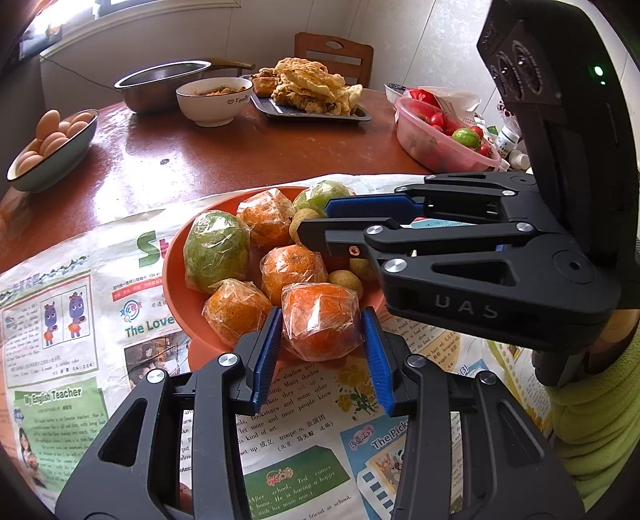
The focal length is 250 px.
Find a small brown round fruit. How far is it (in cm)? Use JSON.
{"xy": [345, 279], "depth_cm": 15.8}
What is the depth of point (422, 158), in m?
0.335
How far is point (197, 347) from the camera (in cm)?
11.0
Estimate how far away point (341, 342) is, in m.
0.101
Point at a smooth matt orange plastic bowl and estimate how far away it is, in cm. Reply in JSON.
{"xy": [185, 302], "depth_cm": 12.8}
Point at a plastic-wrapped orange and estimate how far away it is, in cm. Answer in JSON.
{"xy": [321, 315], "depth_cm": 10.2}
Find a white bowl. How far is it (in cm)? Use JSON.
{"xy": [207, 111], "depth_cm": 25.8}
